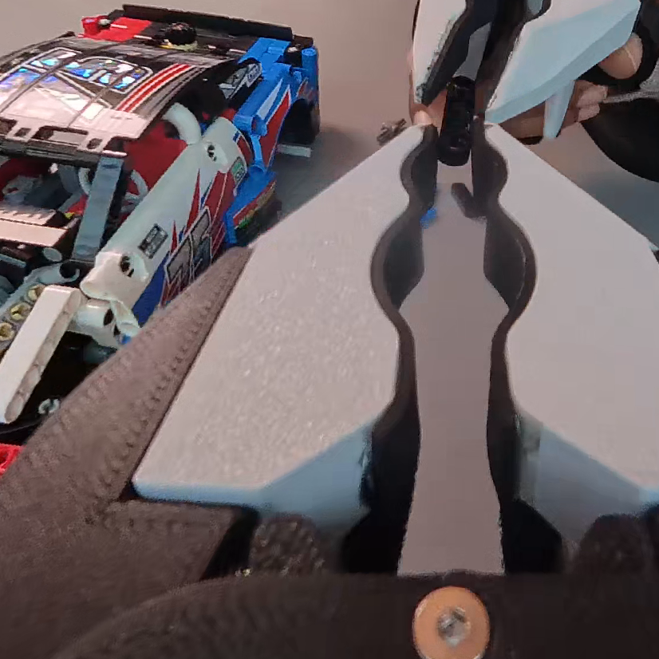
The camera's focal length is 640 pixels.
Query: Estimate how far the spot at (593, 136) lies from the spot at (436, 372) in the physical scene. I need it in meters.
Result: 0.192 m
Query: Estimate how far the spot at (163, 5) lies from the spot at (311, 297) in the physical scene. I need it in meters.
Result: 0.438 m
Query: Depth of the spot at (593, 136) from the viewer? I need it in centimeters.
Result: 33.5 cm
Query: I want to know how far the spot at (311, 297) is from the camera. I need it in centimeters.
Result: 9.0 cm
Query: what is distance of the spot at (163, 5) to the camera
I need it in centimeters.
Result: 44.8 cm
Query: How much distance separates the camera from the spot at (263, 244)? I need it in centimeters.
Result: 10.0 cm
